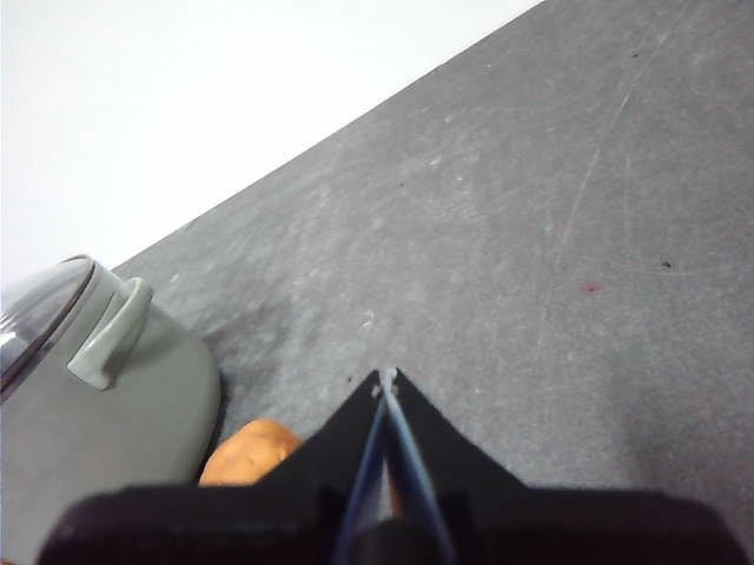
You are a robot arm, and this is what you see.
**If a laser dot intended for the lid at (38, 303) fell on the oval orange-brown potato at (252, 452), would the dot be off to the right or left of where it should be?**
right

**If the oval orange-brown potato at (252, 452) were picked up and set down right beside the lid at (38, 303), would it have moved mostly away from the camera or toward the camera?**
away from the camera

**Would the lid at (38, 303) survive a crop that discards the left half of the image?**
no

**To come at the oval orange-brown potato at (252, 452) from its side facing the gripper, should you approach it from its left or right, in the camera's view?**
right

